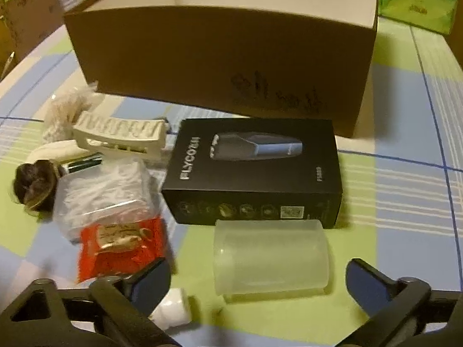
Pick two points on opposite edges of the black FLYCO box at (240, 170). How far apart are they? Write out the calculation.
Physical size: about 12.3 cm
Endpoints: (168, 169), (340, 173)
Size in pixels = sqrt((340 - 168)^2 + (173 - 169)^2) = 172 px
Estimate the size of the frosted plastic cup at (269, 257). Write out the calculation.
Physical size: about 7.4 cm
Endpoints: (213, 257), (328, 257)
Size in pixels = 328 - 213 = 115 px
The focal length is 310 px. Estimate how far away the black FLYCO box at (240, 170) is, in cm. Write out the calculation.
Distance from the camera = focal length * physical size / size in pixels = 310 * 12.3 / 172 = 22.2 cm
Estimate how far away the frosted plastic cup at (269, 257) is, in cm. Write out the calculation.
Distance from the camera = focal length * physical size / size in pixels = 310 * 7.4 / 115 = 19.9 cm
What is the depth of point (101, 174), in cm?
24.7
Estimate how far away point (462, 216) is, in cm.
23.4
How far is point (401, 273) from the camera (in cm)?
20.9
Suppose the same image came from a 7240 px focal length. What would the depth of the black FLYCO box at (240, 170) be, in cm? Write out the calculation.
Distance from the camera = focal length * physical size / size in pixels = 7240 * 12.3 / 172 = 517.7 cm
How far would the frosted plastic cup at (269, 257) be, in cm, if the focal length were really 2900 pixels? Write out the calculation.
Distance from the camera = focal length * physical size / size in pixels = 2900 * 7.4 / 115 = 186.6 cm
